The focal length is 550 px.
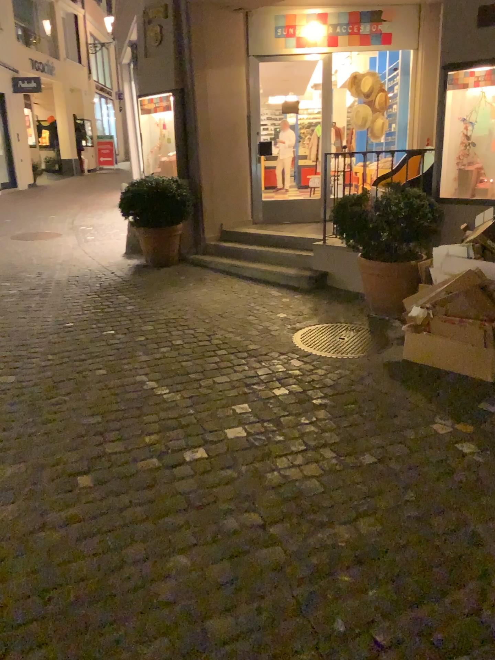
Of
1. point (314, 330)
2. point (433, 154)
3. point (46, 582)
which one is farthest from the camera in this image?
point (433, 154)

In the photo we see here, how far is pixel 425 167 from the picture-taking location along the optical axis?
4.59 m

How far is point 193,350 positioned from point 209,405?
0.83 metres

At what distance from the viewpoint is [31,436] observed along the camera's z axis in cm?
273

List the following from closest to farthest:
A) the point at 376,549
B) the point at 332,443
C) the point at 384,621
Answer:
the point at 384,621 < the point at 376,549 < the point at 332,443

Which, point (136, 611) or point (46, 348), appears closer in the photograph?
point (136, 611)

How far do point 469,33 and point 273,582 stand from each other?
3915mm

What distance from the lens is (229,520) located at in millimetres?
2111

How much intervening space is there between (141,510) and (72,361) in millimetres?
1715

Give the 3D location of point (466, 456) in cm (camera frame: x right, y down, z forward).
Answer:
(102, 62, 254)

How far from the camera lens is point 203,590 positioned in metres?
1.78

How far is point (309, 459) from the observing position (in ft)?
8.27

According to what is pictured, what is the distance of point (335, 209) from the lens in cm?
439

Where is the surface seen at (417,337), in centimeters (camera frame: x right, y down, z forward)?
(111, 10, 355)

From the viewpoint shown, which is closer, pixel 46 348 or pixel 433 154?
pixel 46 348

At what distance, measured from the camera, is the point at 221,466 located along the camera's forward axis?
8.10ft

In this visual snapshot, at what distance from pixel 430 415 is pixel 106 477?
1695 mm

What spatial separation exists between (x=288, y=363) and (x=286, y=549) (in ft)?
5.65

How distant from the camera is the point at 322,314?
4574mm

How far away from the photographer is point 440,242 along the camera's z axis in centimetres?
439

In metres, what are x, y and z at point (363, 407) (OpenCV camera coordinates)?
(0.64, 0.47, 3.00)

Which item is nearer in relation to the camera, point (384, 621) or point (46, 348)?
point (384, 621)

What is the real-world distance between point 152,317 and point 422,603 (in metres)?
3.24
